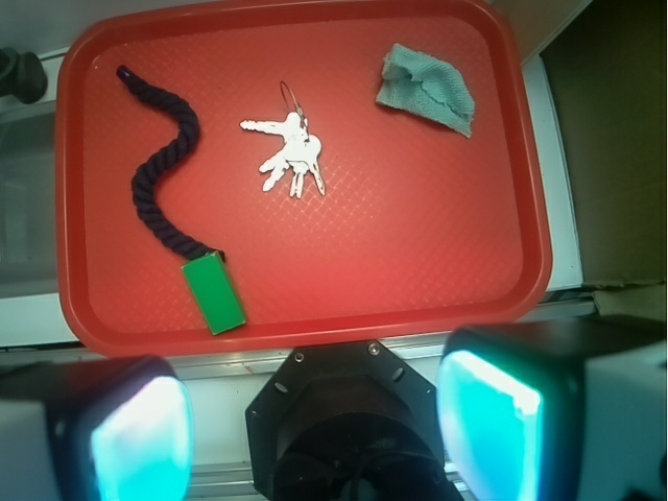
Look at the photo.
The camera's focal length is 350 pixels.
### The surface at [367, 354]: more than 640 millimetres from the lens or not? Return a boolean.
false

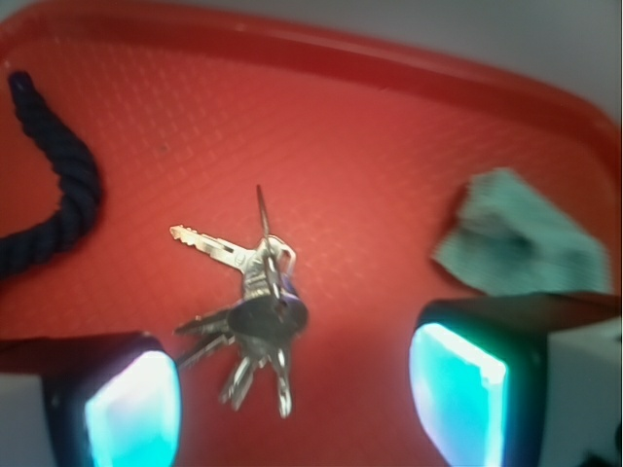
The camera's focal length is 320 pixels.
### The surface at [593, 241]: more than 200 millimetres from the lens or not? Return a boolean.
false

